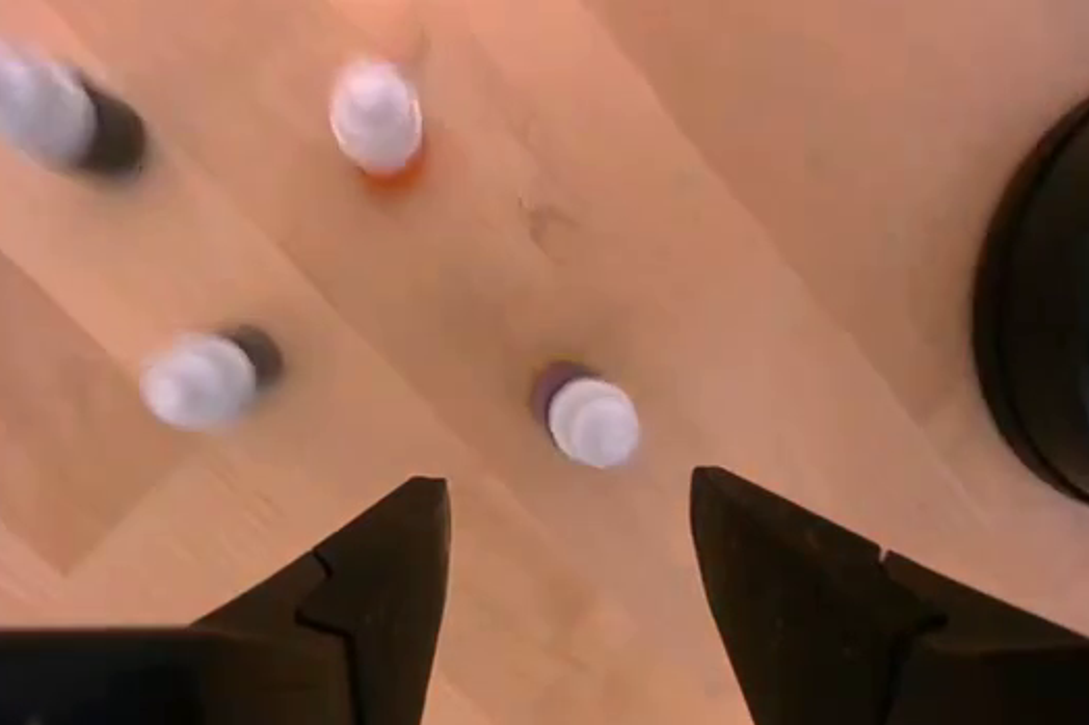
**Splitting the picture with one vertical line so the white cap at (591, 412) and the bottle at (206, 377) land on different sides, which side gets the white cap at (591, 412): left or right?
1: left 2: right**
2: right

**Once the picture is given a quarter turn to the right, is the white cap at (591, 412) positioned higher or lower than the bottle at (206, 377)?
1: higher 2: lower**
2: lower

